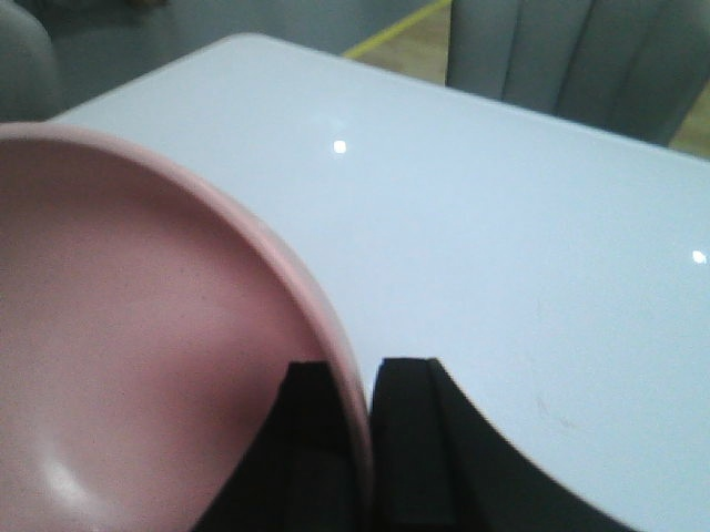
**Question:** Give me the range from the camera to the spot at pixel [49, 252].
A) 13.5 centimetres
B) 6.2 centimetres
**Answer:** A

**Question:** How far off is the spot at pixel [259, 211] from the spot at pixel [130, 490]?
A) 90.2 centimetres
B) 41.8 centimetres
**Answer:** B

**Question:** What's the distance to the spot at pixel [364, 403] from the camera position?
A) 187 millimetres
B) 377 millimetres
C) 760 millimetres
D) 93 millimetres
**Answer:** D

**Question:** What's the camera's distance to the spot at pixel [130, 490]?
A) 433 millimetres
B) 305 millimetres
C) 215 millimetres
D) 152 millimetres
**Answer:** D

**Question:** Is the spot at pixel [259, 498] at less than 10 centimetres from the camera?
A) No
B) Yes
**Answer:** B

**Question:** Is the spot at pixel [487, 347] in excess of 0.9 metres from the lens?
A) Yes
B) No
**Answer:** B

